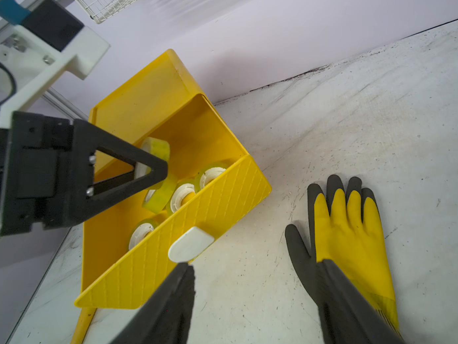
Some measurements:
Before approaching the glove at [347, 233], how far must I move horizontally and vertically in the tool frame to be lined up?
Right: 125 mm, down: 142 mm
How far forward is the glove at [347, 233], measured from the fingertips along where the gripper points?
155 mm
